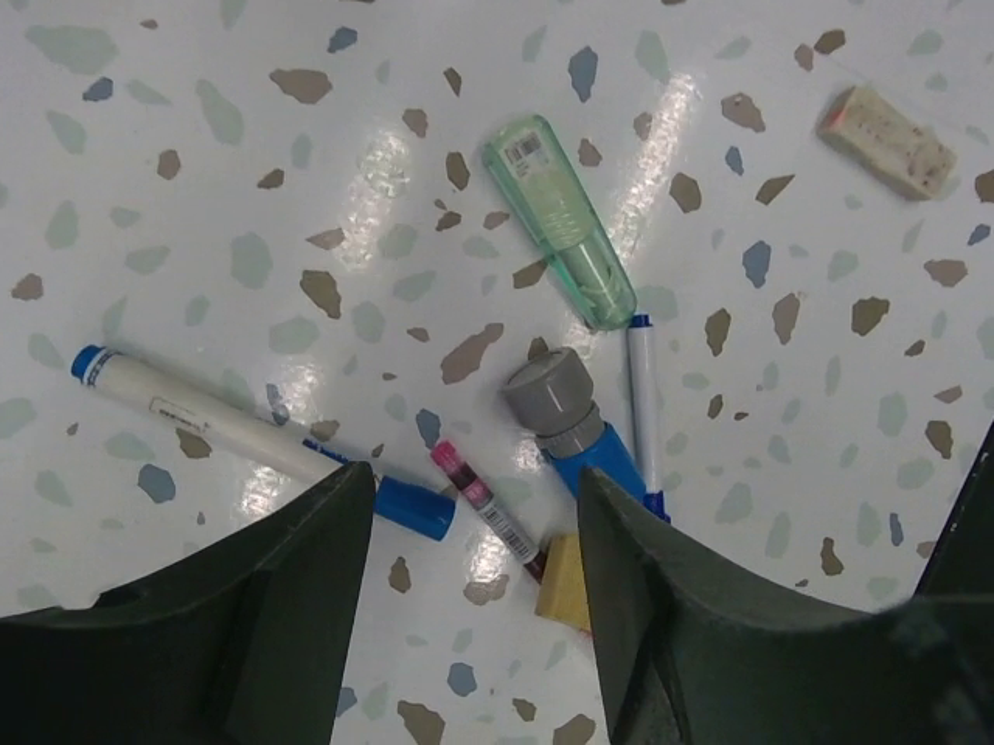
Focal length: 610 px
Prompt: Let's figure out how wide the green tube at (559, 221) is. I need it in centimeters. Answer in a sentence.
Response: The green tube at (559, 221) is approximately 2.5 cm in width.

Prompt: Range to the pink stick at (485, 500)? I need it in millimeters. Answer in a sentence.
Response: Along the camera's viewing axis, the pink stick at (485, 500) is 236 mm out.

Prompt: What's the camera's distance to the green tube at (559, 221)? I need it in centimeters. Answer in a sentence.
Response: The distance from the camera to the green tube at (559, 221) is 22.2 cm.

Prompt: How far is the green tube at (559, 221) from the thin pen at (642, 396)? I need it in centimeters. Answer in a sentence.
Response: The direct distance between the green tube at (559, 221) and the thin pen at (642, 396) works out to 7.7 cm.

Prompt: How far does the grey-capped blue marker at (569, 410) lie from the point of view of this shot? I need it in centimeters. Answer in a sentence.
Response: In this image, the depth of the grey-capped blue marker at (569, 410) is roughly 21.7 cm.

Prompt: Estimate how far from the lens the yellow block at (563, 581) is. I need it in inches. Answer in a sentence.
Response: Looking through the camera, the yellow block at (563, 581) is about 9.1 in away.

